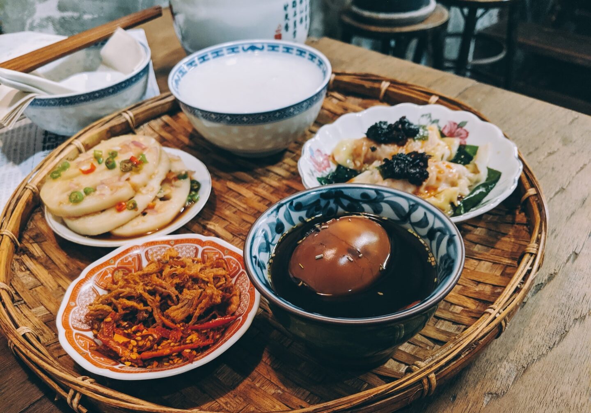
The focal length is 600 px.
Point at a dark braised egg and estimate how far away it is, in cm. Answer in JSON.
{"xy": [341, 256], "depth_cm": 30.8}
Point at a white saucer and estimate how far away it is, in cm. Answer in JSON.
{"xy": [166, 230], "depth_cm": 39.7}
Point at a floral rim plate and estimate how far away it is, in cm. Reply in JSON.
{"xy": [420, 116], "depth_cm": 47.5}
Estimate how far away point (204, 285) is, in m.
0.34
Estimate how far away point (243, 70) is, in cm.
49.2
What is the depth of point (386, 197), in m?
0.34
